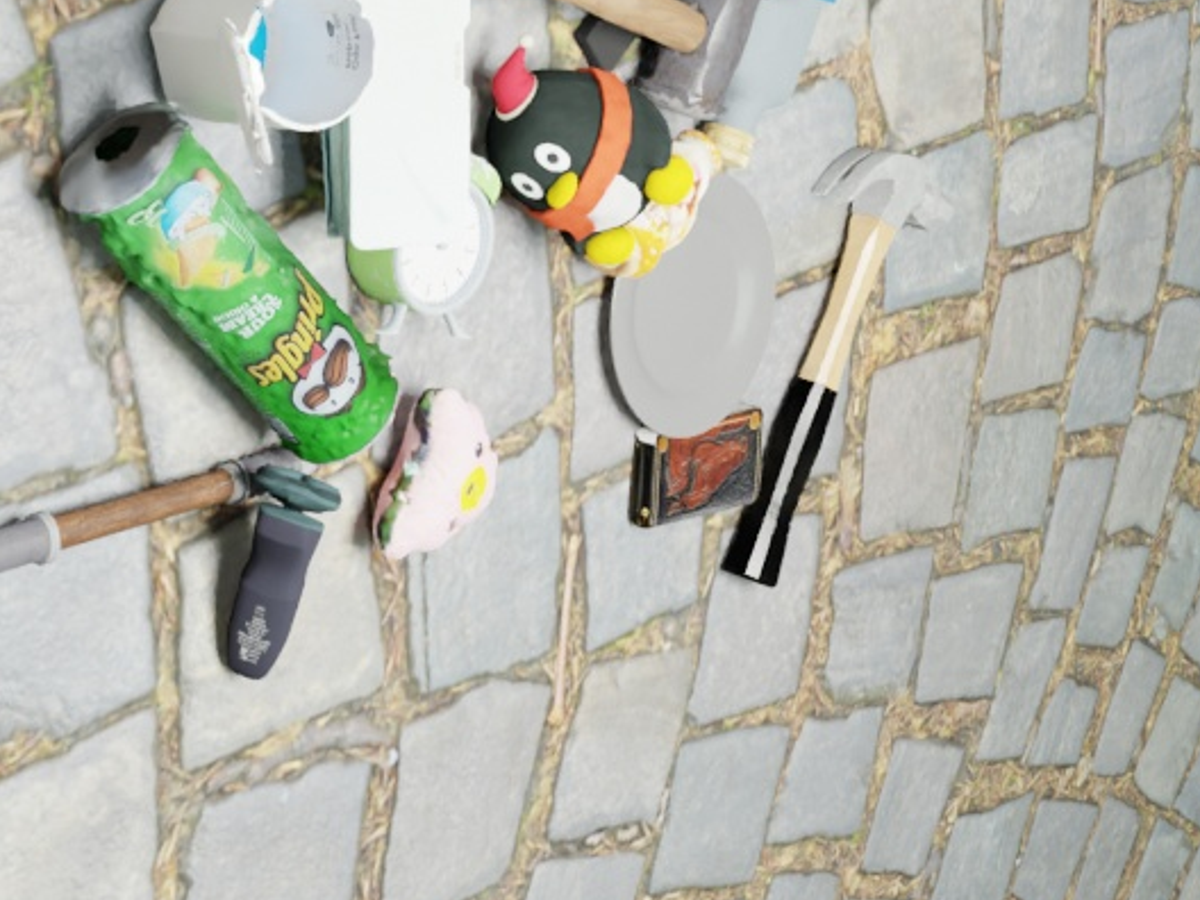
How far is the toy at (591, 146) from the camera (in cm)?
120.8
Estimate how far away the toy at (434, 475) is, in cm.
121.4
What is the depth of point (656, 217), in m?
1.265
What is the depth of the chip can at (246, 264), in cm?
105.4
